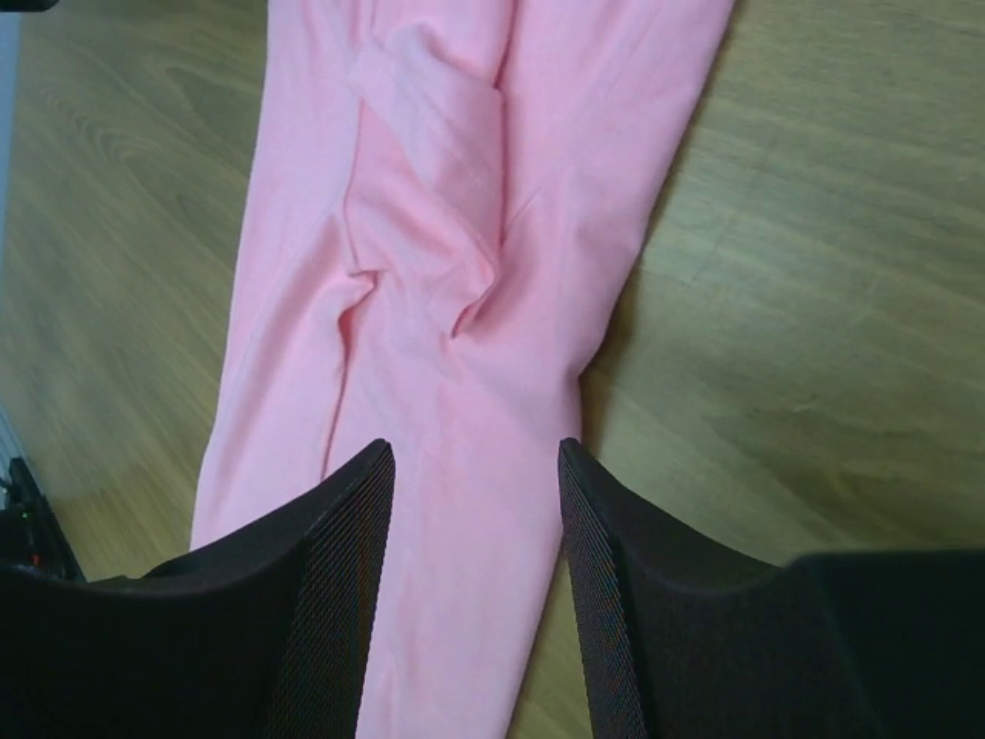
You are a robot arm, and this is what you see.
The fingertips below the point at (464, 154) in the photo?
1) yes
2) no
1) yes
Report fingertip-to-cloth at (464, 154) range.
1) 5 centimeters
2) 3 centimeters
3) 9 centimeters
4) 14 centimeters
4) 14 centimeters
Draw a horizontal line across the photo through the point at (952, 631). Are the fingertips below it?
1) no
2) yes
1) no
